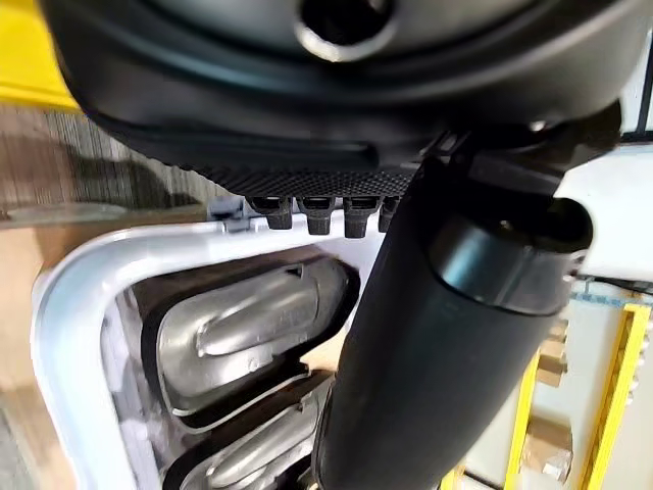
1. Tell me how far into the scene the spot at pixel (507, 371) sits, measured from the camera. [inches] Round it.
3 in, roughly.
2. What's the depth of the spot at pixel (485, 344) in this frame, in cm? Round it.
Its depth is about 6 cm.
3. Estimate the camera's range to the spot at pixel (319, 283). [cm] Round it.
Around 42 cm.
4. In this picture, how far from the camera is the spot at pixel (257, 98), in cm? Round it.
5 cm, roughly.
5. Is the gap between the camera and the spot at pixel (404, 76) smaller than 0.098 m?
Yes
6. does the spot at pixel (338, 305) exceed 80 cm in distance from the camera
No
